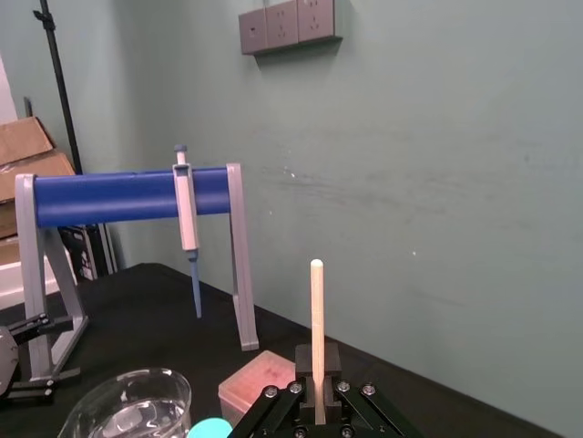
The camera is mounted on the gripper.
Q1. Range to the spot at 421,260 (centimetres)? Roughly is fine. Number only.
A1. 74

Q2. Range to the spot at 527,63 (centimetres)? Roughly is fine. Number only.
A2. 55

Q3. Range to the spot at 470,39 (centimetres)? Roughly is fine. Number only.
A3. 59

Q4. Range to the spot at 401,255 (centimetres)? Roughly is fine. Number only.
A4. 76

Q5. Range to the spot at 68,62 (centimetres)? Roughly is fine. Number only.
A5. 154

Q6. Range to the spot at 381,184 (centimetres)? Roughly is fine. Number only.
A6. 75

